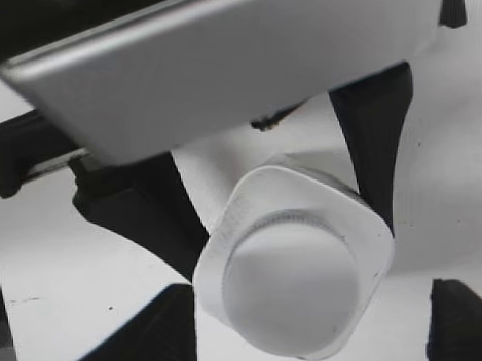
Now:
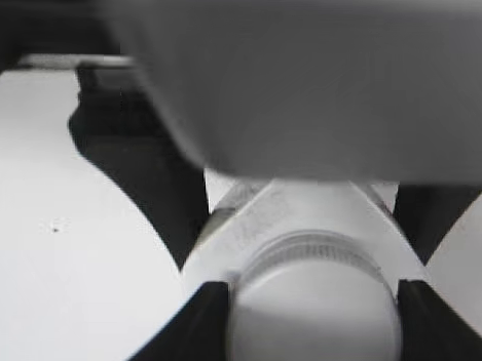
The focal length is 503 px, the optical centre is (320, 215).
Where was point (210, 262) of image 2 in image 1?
[207, 269]
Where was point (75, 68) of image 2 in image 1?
[67, 163]
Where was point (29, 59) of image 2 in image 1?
[36, 169]
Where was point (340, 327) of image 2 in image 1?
[300, 270]
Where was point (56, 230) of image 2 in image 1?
[111, 308]
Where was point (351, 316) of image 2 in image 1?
[305, 259]
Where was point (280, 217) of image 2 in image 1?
[243, 215]
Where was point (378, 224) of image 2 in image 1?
[323, 193]
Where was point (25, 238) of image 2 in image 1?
[92, 321]
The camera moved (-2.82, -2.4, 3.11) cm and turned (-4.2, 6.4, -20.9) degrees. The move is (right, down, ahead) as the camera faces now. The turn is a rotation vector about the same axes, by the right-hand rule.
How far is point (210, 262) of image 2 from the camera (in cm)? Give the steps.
In image 1: (207, 269)
Lens distortion: small
With the camera's turn undone = (207, 269) rotated by (4.2, -6.4, 20.9) degrees = (142, 178)
Shift in y = 178 - 262 = -84 px
Pixels from centre = 178 - 215 = -37 px
Depth = (focal length * move down - pixels from centre * move ahead) / shift = (503 * (-2.4) - (-37) * 3.11) / (-84) = (-1207.2 - (-115.07)) / (-84) = -1092.13 / (-84) = 13.0 cm
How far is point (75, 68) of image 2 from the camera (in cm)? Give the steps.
In image 1: (67, 163)
Lens distortion: small
With the camera's turn undone = (67, 163) rotated by (4.2, -6.4, 20.9) degrees = (34, 17)
Shift in y = 17 - 68 = -51 px
Pixels from centre = 17 - 215 = -198 px
Depth = (focal length * move down - pixels from centre * move ahead) / shift = (503 * (-2.4) - (-198) * 3.11) / (-51) = (-1207.2 - (-615.78)) / (-51) = -591.42 / (-51) = 11.6 cm
